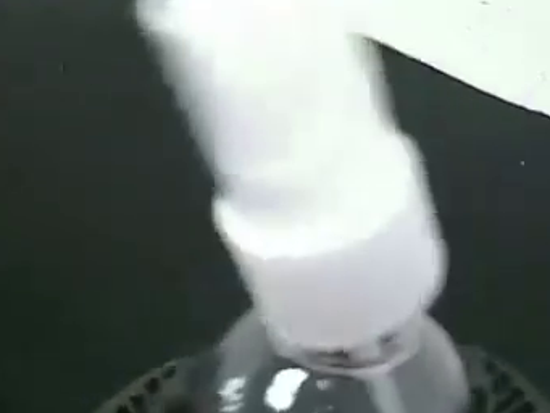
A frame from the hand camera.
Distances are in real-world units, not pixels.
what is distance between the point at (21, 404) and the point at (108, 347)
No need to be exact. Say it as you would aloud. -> twenty-eight millimetres
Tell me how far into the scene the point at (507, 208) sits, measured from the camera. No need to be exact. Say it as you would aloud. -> two hundred seventy-nine millimetres
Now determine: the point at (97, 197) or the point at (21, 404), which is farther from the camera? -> the point at (97, 197)
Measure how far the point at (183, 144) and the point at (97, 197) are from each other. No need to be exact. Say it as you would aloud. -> forty-six millimetres
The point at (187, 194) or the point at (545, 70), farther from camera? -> the point at (545, 70)
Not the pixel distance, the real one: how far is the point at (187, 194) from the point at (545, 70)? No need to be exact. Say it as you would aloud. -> one hundred ninety-nine millimetres
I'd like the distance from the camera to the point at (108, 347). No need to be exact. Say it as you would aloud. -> two hundred fifteen millimetres
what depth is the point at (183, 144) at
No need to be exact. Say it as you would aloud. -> three hundred two millimetres
